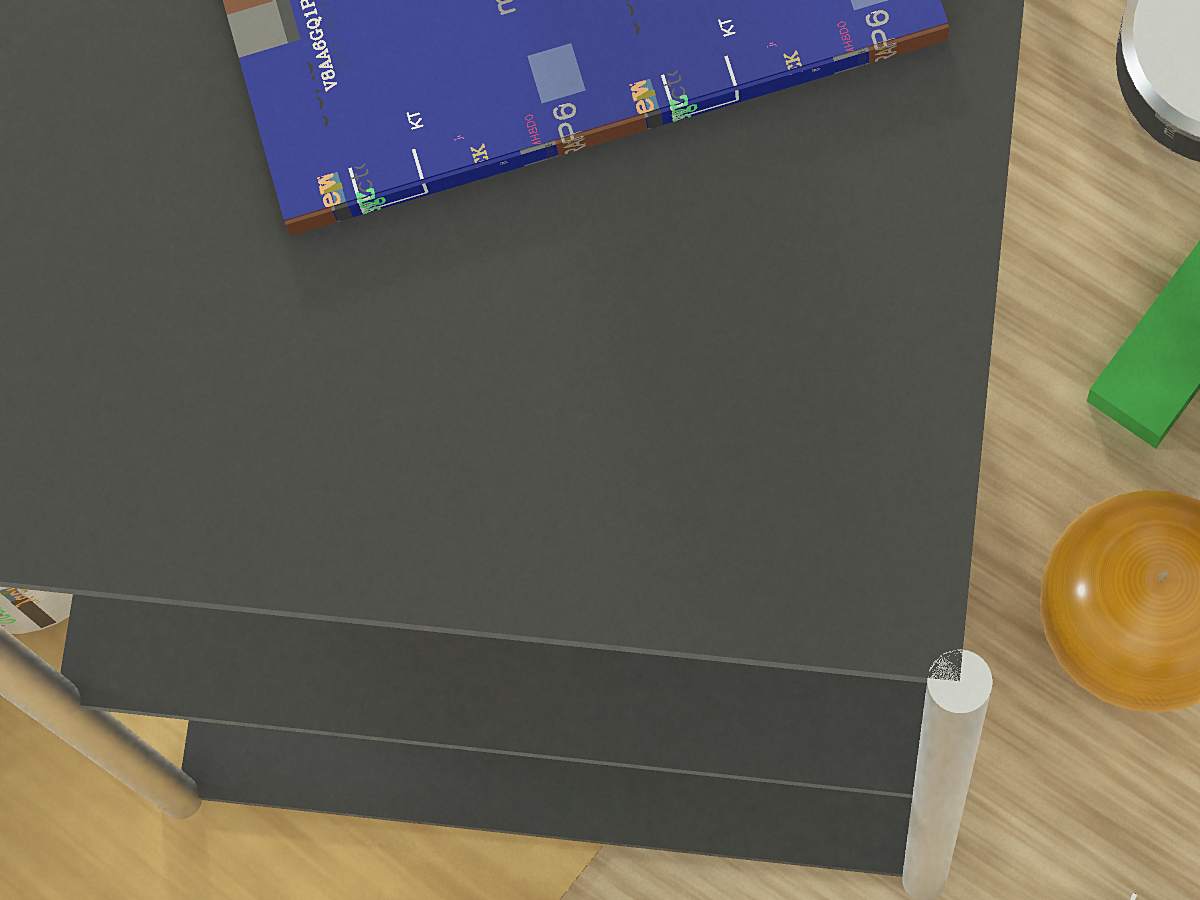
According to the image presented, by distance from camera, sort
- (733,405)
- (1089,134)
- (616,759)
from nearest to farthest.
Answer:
(733,405), (616,759), (1089,134)

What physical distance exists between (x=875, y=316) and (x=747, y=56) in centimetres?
7.5

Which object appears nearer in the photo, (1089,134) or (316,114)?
(316,114)

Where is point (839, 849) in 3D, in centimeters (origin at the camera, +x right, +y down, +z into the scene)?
(8.6, 14.4, 121.4)

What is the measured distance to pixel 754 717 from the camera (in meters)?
1.029

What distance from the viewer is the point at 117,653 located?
3.439 ft

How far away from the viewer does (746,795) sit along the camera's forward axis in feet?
4.005

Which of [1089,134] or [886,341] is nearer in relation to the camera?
[886,341]

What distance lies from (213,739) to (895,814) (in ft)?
0.826

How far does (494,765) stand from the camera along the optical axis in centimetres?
123.0

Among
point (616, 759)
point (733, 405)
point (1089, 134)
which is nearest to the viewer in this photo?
point (733, 405)

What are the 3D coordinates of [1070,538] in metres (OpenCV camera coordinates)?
(0.167, 0.031, 1.190)

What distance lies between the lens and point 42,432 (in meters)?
0.861

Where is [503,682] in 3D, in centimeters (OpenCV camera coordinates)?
(-3.0, 7.2, 103.7)

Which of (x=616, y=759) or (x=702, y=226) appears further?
(x=616, y=759)

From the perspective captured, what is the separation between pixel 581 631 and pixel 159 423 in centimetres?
12.2

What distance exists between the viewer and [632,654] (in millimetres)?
1036

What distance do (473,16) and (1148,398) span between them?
1.465 feet

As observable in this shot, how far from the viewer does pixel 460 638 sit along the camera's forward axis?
3.417 ft

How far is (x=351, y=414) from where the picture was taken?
857mm

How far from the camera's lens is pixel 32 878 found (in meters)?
1.239

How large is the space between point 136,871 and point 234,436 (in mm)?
419
